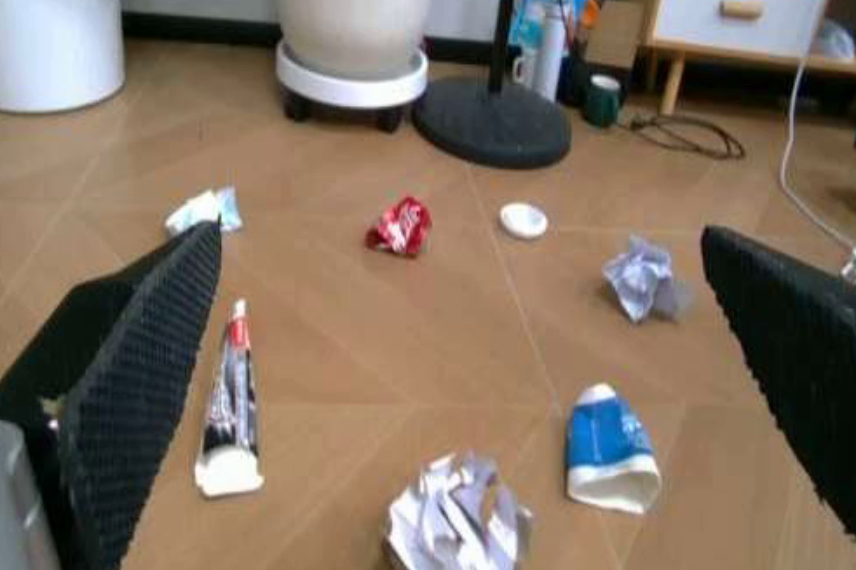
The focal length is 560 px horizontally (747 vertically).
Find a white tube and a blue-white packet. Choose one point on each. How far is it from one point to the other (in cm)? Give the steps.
White tube: pixel (230, 401), depth ≈ 68.2 cm
Blue-white packet: pixel (609, 450), depth ≈ 68.5 cm
Gap across the image ≈ 46.5 cm
Depth gap = 68.5 - 68.2 = 0.3 cm
Straight-line distance = √(gap across the image² + depth gap²) = √(46.5² + 0.3²) = 46.5 cm
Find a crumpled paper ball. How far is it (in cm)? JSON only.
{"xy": [455, 525], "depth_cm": 54.6}
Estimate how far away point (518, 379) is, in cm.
82.3
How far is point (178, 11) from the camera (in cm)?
173.4
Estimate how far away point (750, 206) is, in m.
1.31
